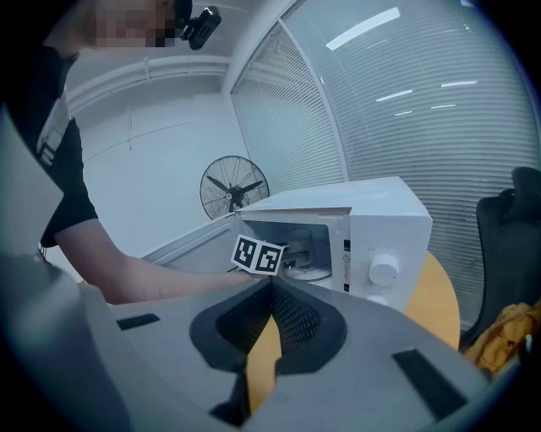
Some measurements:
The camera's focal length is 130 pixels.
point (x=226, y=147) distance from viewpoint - 1.457m
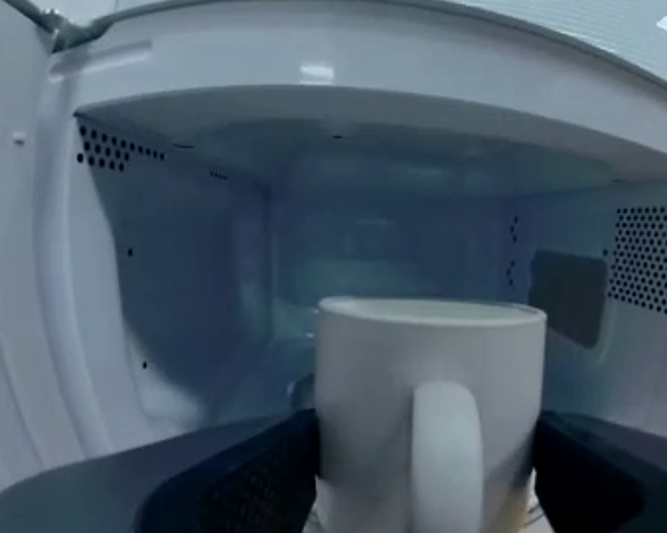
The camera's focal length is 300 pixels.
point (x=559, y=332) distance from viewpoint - 0.211m
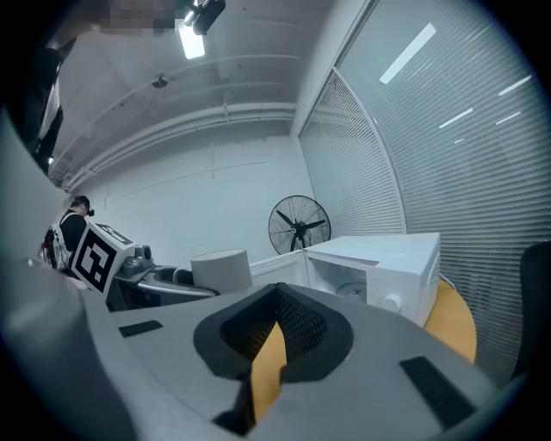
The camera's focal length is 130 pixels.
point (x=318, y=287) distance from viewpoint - 0.539m
